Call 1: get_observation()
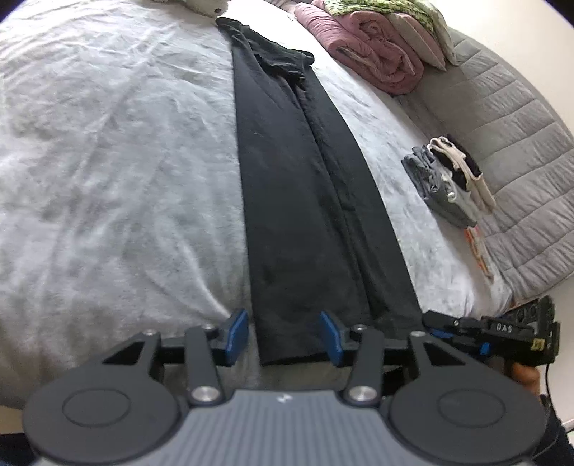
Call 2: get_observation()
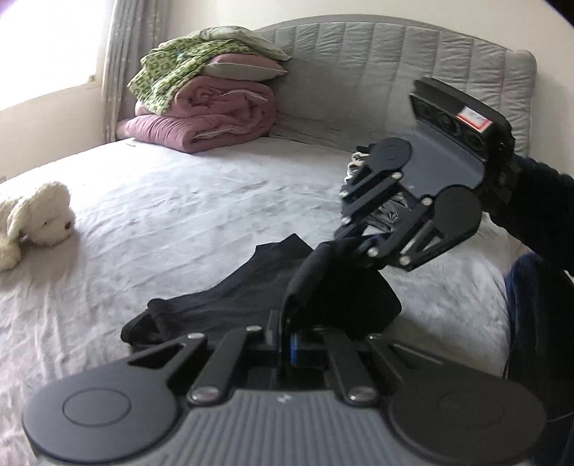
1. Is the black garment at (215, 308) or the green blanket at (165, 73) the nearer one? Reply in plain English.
The black garment.
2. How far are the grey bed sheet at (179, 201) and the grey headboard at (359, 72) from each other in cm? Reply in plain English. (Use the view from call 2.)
Just about 89.7 cm.
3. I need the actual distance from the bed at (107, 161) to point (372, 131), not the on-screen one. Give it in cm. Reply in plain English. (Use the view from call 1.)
Approximately 55.2 cm.
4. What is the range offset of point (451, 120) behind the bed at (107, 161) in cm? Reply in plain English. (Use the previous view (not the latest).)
That's about 77.0 cm.
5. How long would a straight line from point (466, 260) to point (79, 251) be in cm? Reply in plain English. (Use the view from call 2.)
I'd say 70.0 cm.
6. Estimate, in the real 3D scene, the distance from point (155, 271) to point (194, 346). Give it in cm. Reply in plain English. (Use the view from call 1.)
It's about 6.6 cm.
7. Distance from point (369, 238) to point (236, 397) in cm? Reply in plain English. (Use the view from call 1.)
Approximately 25.2 cm.
